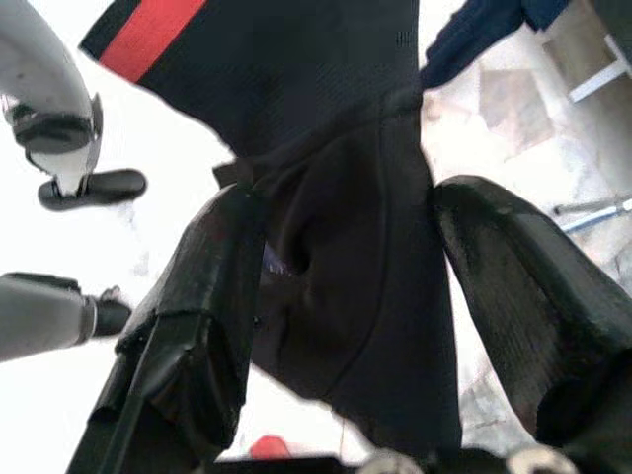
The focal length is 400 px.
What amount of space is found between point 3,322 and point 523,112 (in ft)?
3.831

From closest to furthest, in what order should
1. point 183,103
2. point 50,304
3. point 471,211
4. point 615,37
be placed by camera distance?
point 471,211
point 183,103
point 50,304
point 615,37

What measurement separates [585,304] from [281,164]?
7.8 centimetres

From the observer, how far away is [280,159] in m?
0.110

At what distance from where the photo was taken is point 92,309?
0.465 m

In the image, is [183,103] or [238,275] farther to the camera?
[183,103]

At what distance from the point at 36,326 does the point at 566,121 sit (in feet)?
4.137

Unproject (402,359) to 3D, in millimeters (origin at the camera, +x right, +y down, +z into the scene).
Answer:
(22, 33, 104)

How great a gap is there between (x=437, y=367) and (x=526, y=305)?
0.046 meters

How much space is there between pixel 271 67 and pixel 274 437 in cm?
77.0

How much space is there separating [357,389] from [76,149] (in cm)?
47.0

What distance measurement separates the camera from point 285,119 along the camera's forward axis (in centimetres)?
10.6

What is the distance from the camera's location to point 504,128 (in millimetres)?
1035

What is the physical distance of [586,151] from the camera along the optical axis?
3.593ft

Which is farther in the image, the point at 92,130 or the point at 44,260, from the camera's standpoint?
the point at 44,260

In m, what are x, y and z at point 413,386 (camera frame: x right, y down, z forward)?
(0.025, 0.041, 0.105)

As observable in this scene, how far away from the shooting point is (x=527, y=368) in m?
0.066

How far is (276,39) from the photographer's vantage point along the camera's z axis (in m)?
0.098

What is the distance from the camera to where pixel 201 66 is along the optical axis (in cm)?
9.7

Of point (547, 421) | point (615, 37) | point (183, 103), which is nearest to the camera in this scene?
point (547, 421)

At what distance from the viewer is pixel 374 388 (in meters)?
0.107

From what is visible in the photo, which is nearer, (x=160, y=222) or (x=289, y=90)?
(x=289, y=90)

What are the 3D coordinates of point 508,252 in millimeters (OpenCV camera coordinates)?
(33, 4, 70)
